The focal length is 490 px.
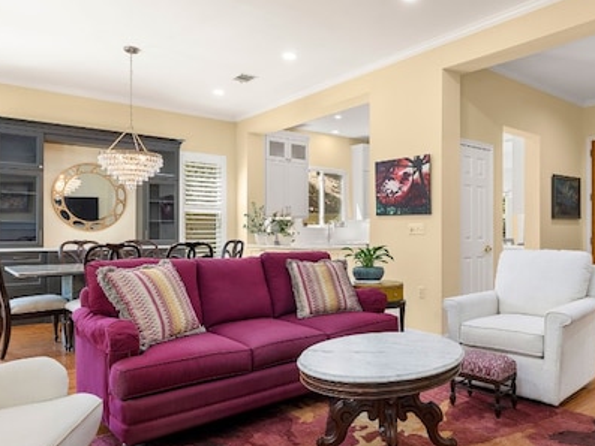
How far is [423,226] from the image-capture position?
4902 mm

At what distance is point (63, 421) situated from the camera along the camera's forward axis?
1.80 metres

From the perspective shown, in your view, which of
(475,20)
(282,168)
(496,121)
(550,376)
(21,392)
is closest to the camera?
(21,392)

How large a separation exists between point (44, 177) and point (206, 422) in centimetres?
516

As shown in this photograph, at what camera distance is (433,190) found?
4770 mm

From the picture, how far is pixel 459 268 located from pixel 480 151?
1442 mm

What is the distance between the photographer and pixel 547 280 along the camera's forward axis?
3.41 metres

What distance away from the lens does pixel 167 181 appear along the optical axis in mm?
7311

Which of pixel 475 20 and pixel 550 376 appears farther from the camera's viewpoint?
pixel 475 20

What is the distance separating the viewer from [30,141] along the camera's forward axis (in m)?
6.30

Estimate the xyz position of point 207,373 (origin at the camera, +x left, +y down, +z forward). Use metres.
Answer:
(0.47, 0.79, 2.57)

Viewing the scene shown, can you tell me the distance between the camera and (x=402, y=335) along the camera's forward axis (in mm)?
2629

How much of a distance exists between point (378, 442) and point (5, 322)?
3558 mm

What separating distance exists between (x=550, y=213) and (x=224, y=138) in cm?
506

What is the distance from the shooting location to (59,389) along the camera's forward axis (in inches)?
82.2

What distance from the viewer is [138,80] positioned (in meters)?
6.29

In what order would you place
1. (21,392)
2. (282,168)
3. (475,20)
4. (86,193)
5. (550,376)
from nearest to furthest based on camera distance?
(21,392)
(550,376)
(475,20)
(86,193)
(282,168)

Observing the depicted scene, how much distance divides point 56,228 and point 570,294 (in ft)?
20.1

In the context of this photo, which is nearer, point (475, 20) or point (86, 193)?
point (475, 20)

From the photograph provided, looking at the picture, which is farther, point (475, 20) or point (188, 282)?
point (475, 20)

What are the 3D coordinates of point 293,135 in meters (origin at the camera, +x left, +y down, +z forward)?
(0.06, -1.52, 8.55)

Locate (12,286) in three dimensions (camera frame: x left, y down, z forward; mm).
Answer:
(3299, 747, 5858)

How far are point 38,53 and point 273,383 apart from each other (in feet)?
14.9
